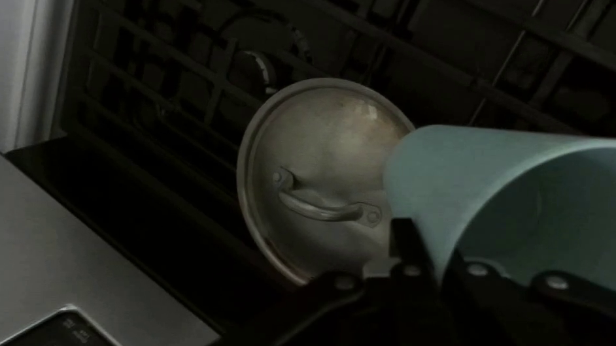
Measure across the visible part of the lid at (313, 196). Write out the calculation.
Real size ≈ 19.4 cm
Opposite edges: (294, 283), (340, 78)
Apparent size = √((340 − 294)² + (283 − 78)²) = 210 px
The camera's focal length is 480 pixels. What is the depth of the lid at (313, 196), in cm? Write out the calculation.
Distance from the camera = focal length × real size / apparent size = 480 × 19.4 / 210 = 44.3 cm
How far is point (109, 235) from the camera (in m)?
0.530
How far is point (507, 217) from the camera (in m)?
0.224
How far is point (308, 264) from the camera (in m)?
0.456
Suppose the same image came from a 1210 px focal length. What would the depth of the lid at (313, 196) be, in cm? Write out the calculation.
Distance from the camera = focal length × real size / apparent size = 1210 × 19.4 / 210 = 111.8 cm
